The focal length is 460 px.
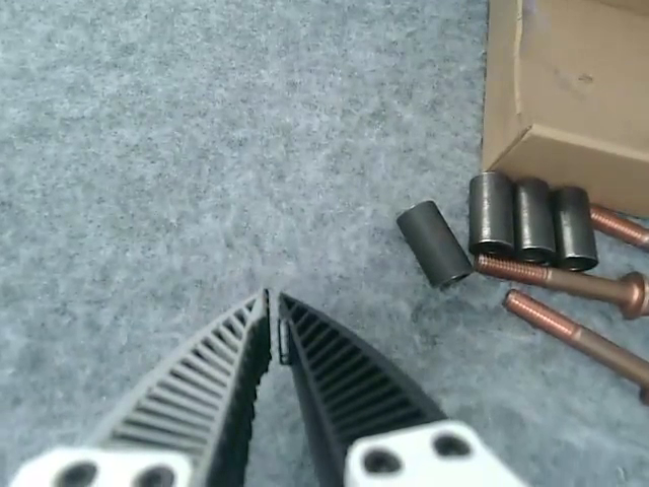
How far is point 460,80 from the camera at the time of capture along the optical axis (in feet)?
0.751

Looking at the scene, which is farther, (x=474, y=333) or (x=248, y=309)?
(x=474, y=333)

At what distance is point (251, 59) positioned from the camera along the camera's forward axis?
0.214 m

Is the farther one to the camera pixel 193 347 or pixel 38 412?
pixel 38 412

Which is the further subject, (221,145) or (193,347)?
(221,145)

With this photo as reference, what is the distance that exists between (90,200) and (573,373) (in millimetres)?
200

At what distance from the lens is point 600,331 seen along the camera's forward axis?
0.189m

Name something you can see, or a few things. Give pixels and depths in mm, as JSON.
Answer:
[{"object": "loose sleeve", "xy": [433, 241], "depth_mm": 171}]

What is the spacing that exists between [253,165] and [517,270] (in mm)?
116

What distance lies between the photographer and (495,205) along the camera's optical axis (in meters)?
0.186

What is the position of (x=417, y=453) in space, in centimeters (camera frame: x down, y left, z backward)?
(3.5, -1.7, -7.6)

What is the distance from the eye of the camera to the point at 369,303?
18.0 cm

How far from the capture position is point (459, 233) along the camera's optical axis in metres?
0.199

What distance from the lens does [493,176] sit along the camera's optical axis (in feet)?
0.636

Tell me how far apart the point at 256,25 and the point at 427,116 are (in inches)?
3.72

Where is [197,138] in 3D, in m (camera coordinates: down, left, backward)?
(-0.044, 0.050, -0.195)

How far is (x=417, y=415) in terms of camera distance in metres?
0.090

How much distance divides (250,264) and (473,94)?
139mm
